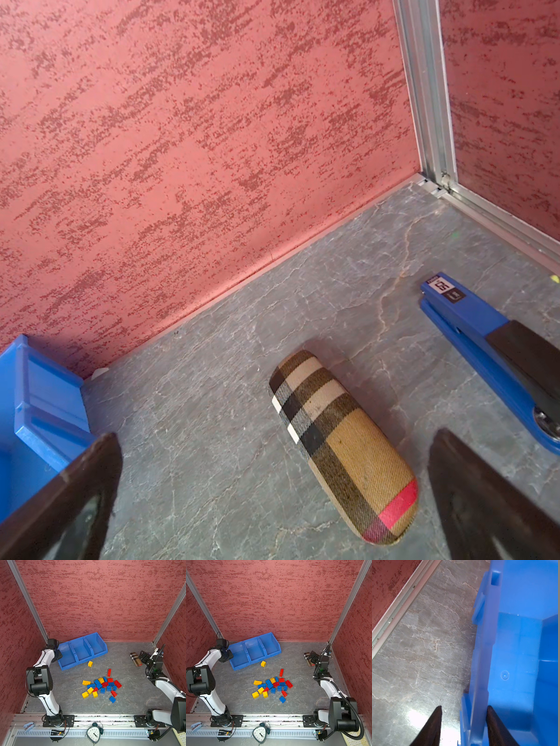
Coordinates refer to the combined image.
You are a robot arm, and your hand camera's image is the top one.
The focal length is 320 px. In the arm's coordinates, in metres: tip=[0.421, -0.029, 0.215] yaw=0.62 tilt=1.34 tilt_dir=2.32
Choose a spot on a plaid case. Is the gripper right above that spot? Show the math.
Plaid case: at (342, 446)
Going straight down, the gripper lands at: (413, 558)
Gap right in the image ≈ -0.025 m
Gap up in the image ≈ 0.060 m
Image right, in the arm's axes = (cos(yaw), sin(yaw)) = (cos(0.62), sin(0.62)) = (0.814, 0.581)
Image up, in the arm's axes = (-sin(yaw), cos(yaw)) = (-0.581, 0.814)
Move = gap right * image right + gap up * image up = -0.025 * (0.814, 0.581) + 0.060 * (-0.581, 0.814) = (-0.055, 0.034) m
Target = tip + move = (0.421, -0.029) + (-0.055, 0.034) = (0.366, 0.005) m
Length of the move = sqrt((-0.055)^2 + 0.034^2) = 0.065 m
Lined up (within 0.02 m)? 0.065 >= 0.02, so no
